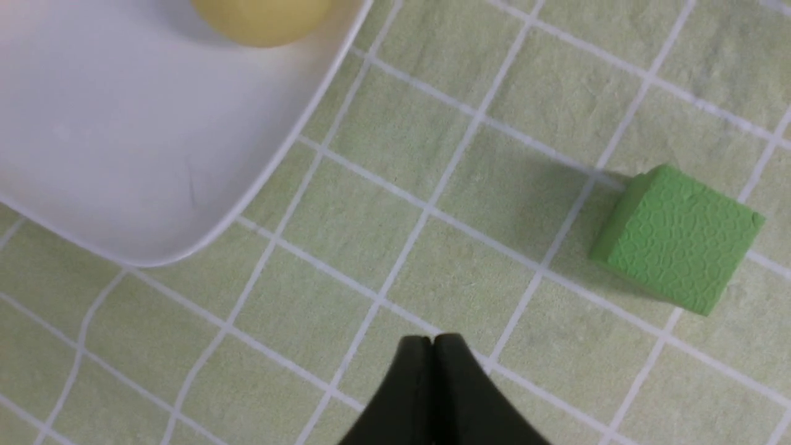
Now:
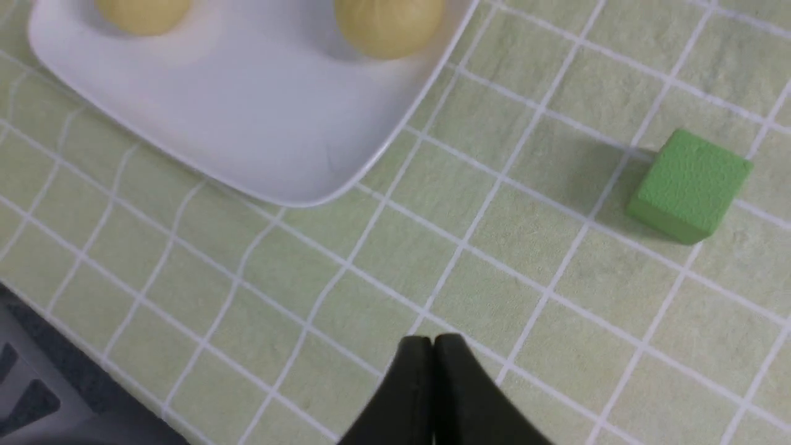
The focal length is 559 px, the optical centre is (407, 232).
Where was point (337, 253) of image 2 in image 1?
[213, 312]
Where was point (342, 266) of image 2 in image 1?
[220, 329]
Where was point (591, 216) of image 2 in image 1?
[544, 262]
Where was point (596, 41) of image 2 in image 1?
[552, 21]
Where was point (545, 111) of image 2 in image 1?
[484, 119]
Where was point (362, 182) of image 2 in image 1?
[243, 214]
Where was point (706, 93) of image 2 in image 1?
[696, 96]
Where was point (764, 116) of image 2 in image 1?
[770, 129]
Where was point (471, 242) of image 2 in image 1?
[390, 297]
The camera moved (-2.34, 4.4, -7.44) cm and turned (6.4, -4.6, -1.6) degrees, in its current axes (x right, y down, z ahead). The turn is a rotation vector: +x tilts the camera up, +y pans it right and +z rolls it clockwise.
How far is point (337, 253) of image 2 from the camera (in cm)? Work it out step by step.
In image 1: (213, 312)
Lens distortion: small
Without the rotation = (213, 312) rotated by (-6.4, 4.6, 1.6) degrees = (255, 369)
Shift in y = 369 - 253 = 116 px
Pixels from centre = 369 - 232 = 137 px
Depth = (focal length * move down - pixels from centre * move ahead) / shift = (559 * 4.4 - 137 * (-7.44)) / 116 = (2459.6 - (-1019.28)) / 116 = 3478.88 / 116 = 30.0 cm
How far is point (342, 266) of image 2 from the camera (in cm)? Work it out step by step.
In image 1: (220, 329)
Lens distortion: small
Without the rotation = (220, 329) rotated by (-6.4, 4.6, 1.6) degrees = (261, 387)
Shift in y = 387 - 266 = 121 px
Pixels from centre = 387 - 232 = 155 px
Depth = (focal length * move down - pixels from centre * move ahead) / shift = (559 * 4.4 - 155 * (-7.44)) / 121 = (2459.6 - (-1153.2)) / 121 = 3612.8 / 121 = 29.9 cm
